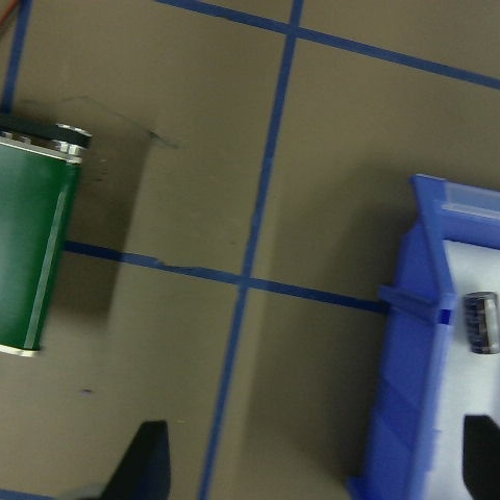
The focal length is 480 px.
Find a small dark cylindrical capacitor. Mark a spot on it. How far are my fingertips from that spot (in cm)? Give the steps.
Where the fingertips would meet: pixel (312, 427), depth ≈ 16.0 cm
Small dark cylindrical capacitor: pixel (480, 315), depth ≈ 45.3 cm
Ahead = object depth - fingertip depth = 45.3 - 16.0 = 29.3 cm
Right of the fingertips ≈ 17.8 cm
Down from the fingertips ≈ 0.4 cm
Straight-line distance = √(ahead² + right² + down²) = √(29.3² + 17.8² + 0.4²) = 34.3 cm
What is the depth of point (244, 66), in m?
0.461
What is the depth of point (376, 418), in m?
0.467
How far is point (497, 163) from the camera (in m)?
0.487
